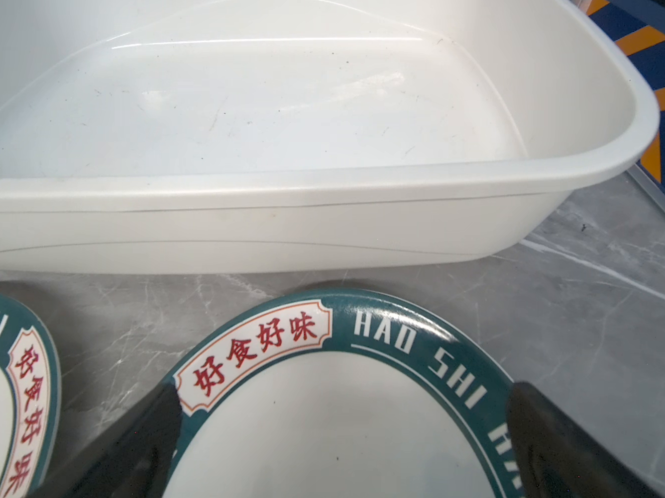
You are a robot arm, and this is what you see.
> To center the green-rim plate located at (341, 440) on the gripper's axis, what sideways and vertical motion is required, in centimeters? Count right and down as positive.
(0.1, 6.6)
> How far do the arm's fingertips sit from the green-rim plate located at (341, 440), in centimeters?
7.2
